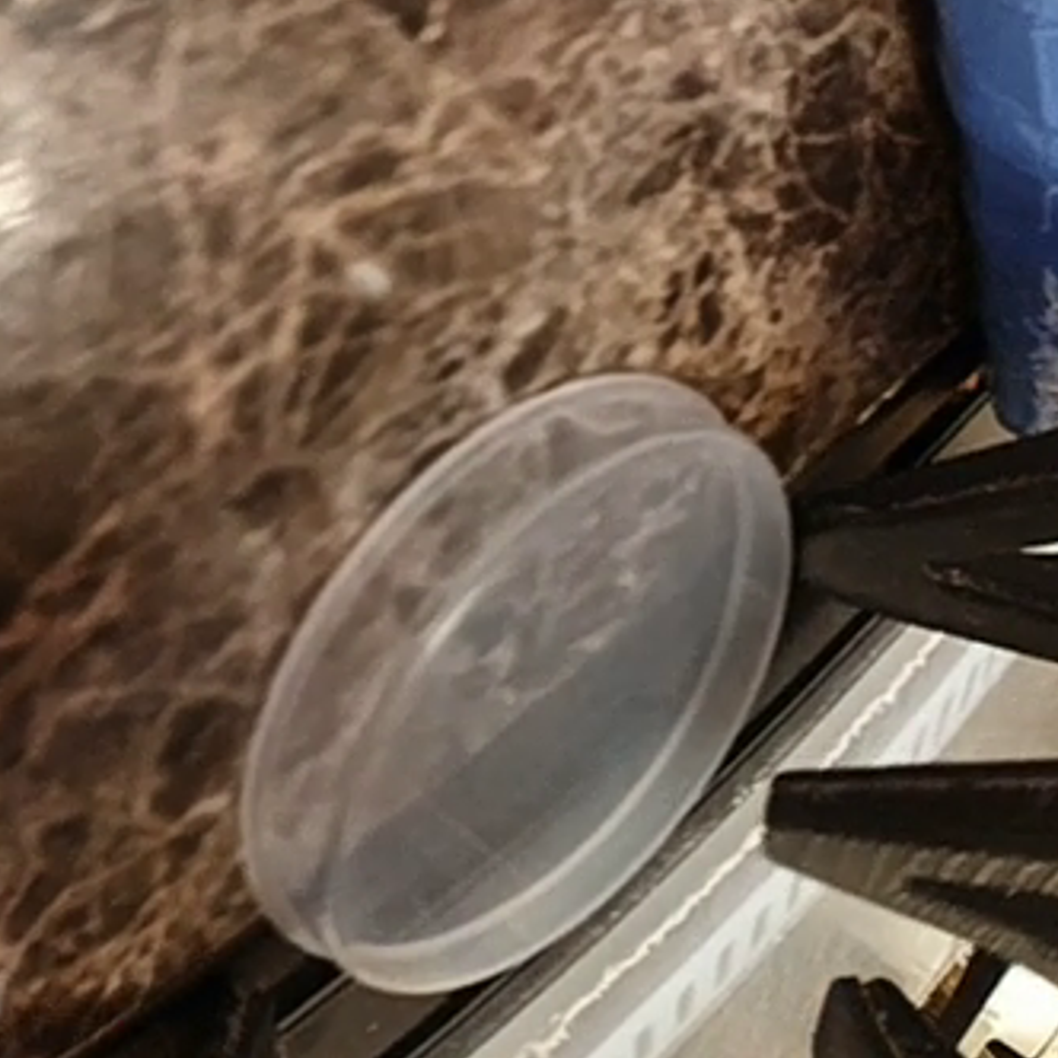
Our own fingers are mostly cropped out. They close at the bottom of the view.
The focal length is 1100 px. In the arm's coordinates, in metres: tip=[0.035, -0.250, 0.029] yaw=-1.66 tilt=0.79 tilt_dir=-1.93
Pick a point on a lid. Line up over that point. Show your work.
Lid: pixel (517, 680)
Going straight down, the gripper lands at: (447, 946)
Error right in the image ≈ 0.016 m
Error up in the image ≈ 0.023 m
Image right, in the arm's axes = (cos(yaw), sin(yaw)) = (cos(-1.66), sin(-1.66)) = (-0.089, -0.996)
Image up, in the arm's axes = (-sin(yaw), cos(yaw)) = (0.996, -0.089)
Move = error right × image right + error up × image up = 0.016 × (-0.089, -0.996) + 0.023 × (0.996, -0.089) = (0.021, -0.018) m
New position = tip + move = (0.035, -0.250) + (0.021, -0.018) = (0.056, -0.268) m
Length of the move = √(0.021² + (-0.018)²) = 0.028 m
Already lined up (within 0.02 m)? 0.028 ≥ 0.02, so no
